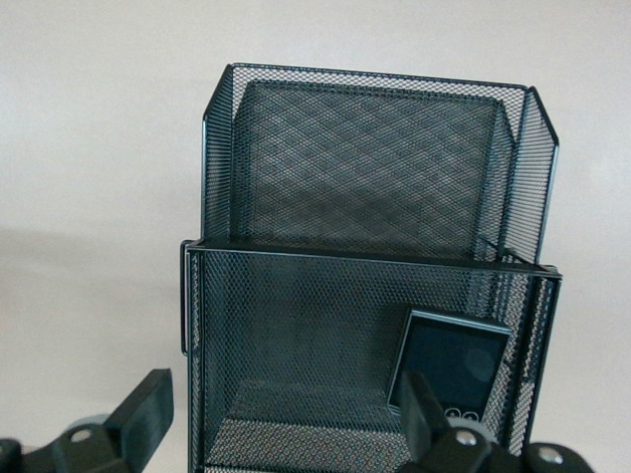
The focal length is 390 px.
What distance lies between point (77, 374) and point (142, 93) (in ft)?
1.063

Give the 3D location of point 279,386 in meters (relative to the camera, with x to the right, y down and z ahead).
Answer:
(-0.040, 0.169, 0.436)

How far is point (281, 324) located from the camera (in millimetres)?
422

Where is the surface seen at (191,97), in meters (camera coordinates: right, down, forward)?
(-0.123, -0.138, 0.386)

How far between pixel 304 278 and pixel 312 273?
0.033ft

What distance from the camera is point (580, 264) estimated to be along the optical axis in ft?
1.338

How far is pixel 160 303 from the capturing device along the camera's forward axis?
16.80 inches

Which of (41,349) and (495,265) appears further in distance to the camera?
(41,349)

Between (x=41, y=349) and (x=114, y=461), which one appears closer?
(x=114, y=461)

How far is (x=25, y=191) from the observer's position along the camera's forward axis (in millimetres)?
407

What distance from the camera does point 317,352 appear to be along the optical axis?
0.428 m

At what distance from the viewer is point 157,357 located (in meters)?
0.439

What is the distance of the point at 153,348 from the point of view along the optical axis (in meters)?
0.437

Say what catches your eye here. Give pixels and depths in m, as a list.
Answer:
- squarish black phone [452, 366]: 0.277 m

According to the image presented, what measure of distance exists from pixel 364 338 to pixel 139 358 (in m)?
0.256

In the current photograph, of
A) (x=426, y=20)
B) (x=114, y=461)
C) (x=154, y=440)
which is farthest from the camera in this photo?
(x=426, y=20)

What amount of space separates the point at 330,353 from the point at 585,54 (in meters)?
0.393

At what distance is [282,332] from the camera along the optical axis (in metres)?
0.424
